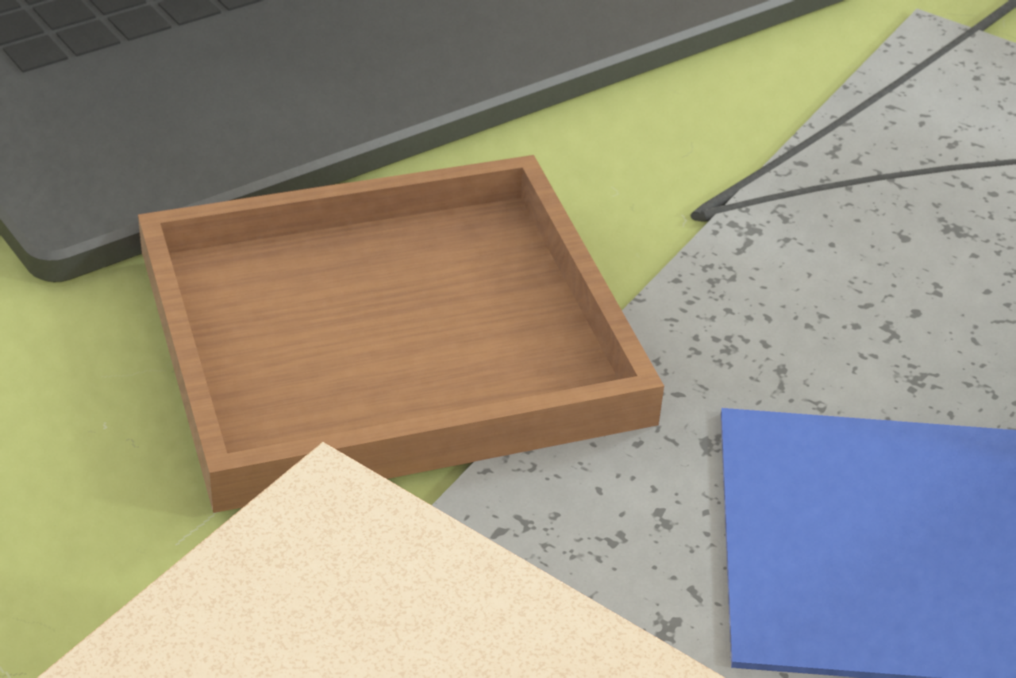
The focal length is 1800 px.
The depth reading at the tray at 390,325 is 0.513 m.
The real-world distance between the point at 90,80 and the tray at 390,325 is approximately 0.151 m.
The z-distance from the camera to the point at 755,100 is 0.621 m.
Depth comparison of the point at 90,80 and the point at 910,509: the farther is the point at 90,80.
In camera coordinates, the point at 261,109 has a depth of 0.582 m.
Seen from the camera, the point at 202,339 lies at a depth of 0.505 m.
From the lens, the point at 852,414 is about 0.499 m away.
